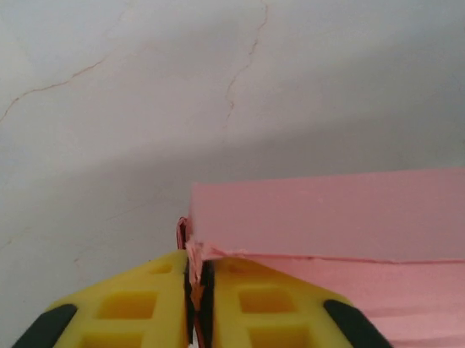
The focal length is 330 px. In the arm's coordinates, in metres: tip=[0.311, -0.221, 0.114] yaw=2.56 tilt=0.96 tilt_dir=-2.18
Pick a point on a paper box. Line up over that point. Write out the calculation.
Paper box: pixel (330, 213)
Spot straight below the gripper: (200, 268)
Error right in the picture ≈ 0.035 m
Error up in the picture ≈ 0.012 m
Picture right, in the arm's axes = (cos(yaw), sin(yaw)) = (cos(2.56), sin(2.56)) = (-0.836, 0.549)
Picture up, in the arm's axes = (-sin(yaw), cos(yaw)) = (-0.549, -0.836)
Move = error right · picture right + error up · picture up = 0.035 · (-0.836, 0.549) + 0.012 · (-0.549, -0.836) = (-0.036, 0.009) m
Target = tip + move = (0.311, -0.221) + (-0.036, 0.009) = (0.275, -0.212) m
Distance to move = √((-0.036)² + 0.009²) = 0.037 m
Lined up before the move (within 0.02 m)? 0.037 ≥ 0.02, so no
